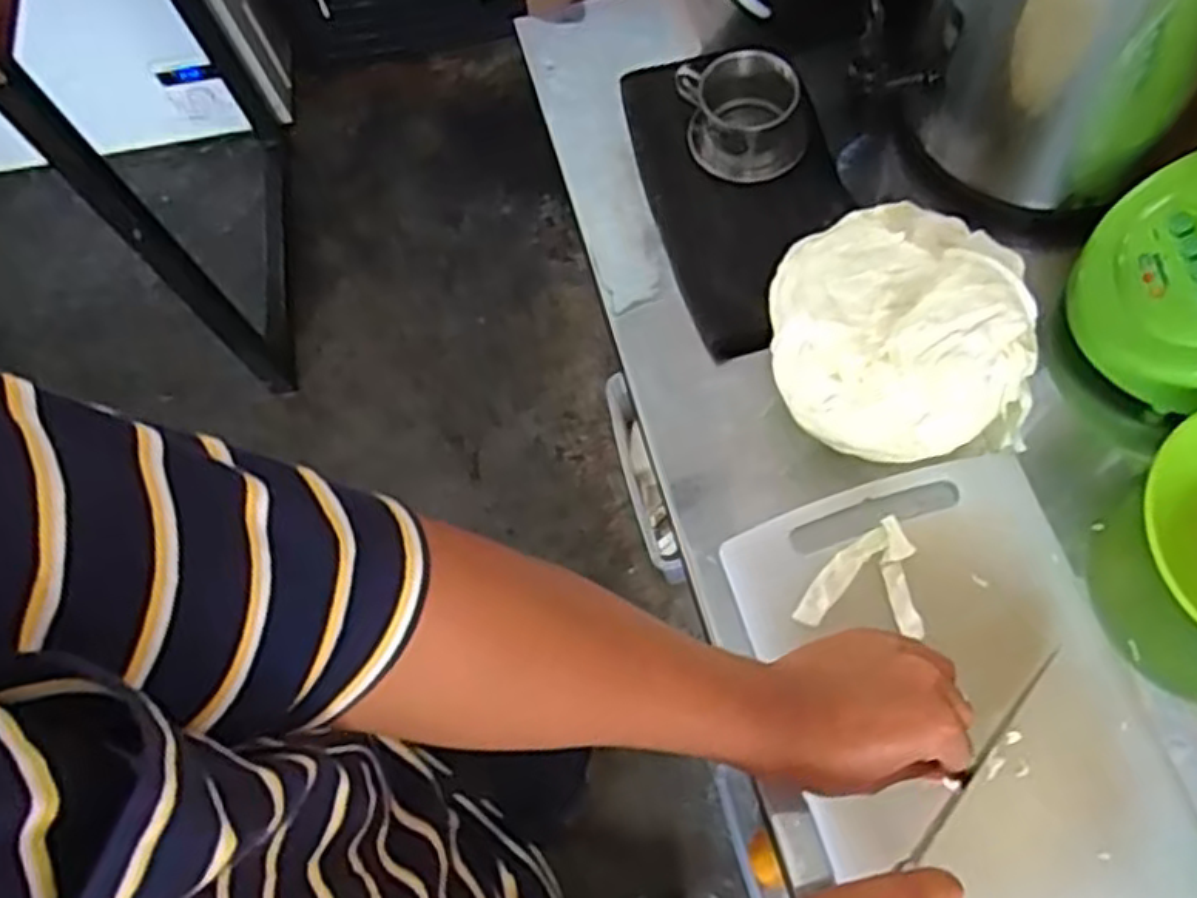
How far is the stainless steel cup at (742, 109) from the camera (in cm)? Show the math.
Edges: (744, 48), (744, 185)
Actual size ≈ 10.3 cm
Size in pixels = 185 − 48 = 137 px
Focal length ≈ 950 px
Depth = focal length × actual size ÷ size in pixels = 950 × 10.3 ÷ 137 = 71.4 cm
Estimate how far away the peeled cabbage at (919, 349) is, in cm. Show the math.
Edges: (771, 336), (1038, 337)
Actual size ≈ 17.3 cm
Size in pixels = √((1038 − 771)² + (337 − 336)²) = 267 px
Depth = focal length × actual size ÷ size in pixels = 950 × 17.3 ÷ 267 = 61.6 cm
